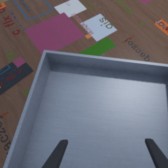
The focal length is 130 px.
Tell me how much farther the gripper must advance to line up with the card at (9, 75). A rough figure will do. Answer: 180 millimeters
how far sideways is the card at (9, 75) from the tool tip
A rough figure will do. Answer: 210 millimeters left
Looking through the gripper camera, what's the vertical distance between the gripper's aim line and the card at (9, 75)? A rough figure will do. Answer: 23 millimeters up
